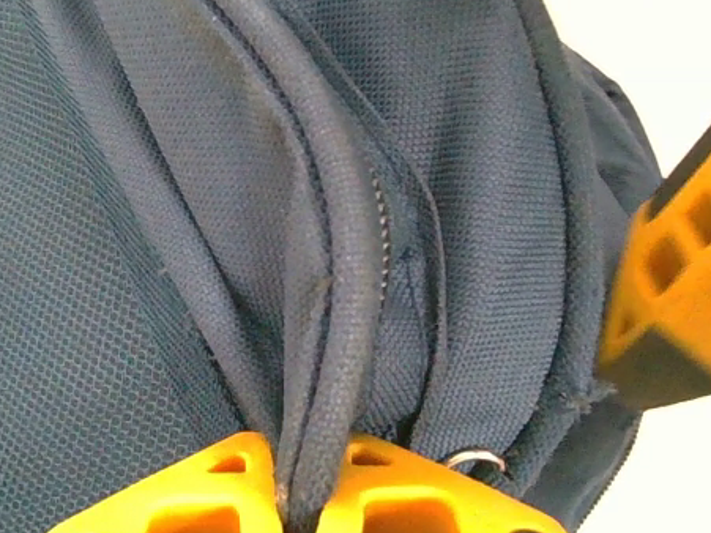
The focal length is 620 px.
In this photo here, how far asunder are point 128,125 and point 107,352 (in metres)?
0.042

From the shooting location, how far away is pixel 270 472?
0.078 m

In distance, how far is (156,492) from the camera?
7.1 cm

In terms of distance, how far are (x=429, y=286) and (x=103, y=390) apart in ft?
0.205

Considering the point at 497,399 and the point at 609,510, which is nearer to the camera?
the point at 497,399

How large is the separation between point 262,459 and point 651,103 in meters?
0.316

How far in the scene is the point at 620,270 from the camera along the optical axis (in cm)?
11.7

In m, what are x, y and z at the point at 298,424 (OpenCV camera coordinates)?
(-0.007, 0.019, 0.076)

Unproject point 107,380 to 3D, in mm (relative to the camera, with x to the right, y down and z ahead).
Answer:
(-46, 21, 111)

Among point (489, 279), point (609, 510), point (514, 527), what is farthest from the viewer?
point (609, 510)

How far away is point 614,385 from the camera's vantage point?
117mm

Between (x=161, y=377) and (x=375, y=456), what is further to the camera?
(x=161, y=377)

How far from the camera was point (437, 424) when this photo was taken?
0.102 metres

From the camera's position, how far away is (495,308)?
4.11 inches

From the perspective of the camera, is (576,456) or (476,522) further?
(576,456)

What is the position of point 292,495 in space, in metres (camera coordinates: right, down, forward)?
(-0.007, 0.026, 0.071)

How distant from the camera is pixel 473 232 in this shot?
4.02 inches

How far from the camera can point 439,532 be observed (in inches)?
2.85

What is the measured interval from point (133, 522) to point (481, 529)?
37 mm

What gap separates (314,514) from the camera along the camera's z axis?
2.70 inches

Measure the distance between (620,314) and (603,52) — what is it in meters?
0.268

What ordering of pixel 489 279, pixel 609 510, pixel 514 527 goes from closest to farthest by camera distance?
pixel 514 527
pixel 489 279
pixel 609 510

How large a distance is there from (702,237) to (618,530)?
203 mm
